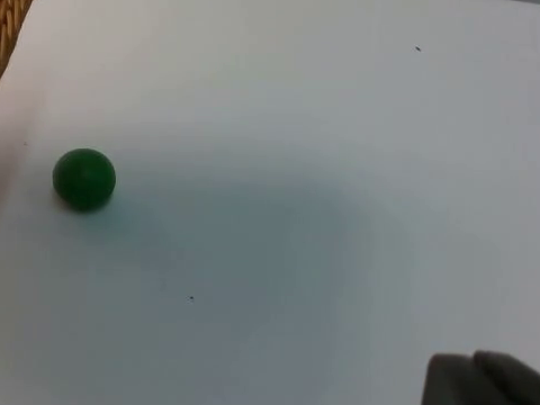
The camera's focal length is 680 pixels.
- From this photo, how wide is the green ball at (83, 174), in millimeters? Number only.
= 43
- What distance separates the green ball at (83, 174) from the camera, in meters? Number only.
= 0.479
